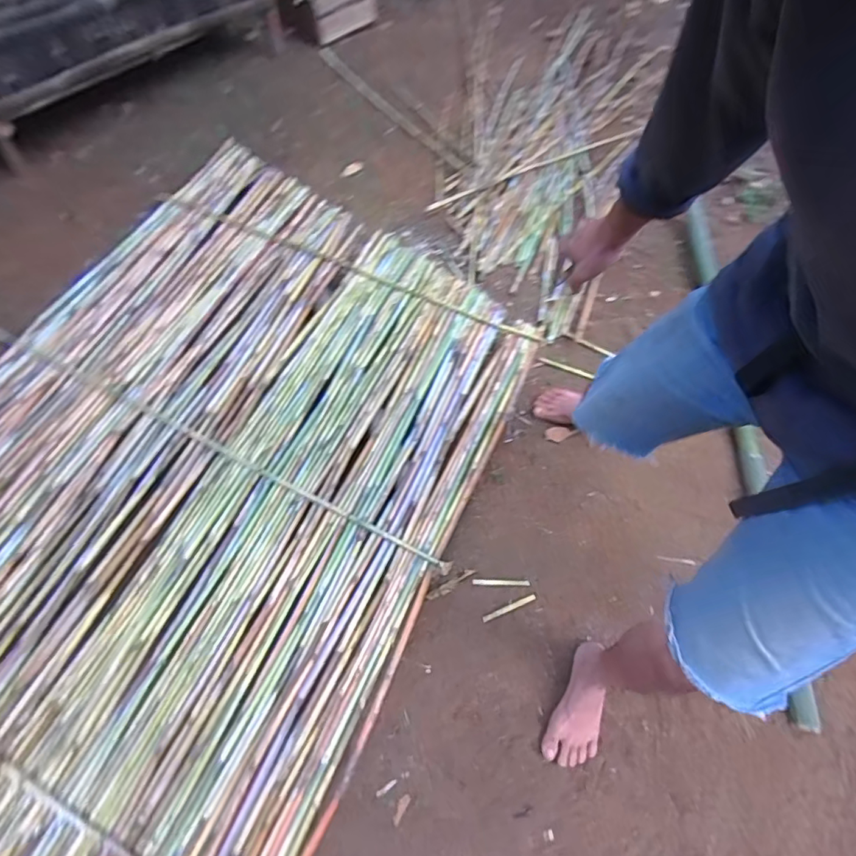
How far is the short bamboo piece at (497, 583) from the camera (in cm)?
111.5
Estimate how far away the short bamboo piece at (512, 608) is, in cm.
109.1
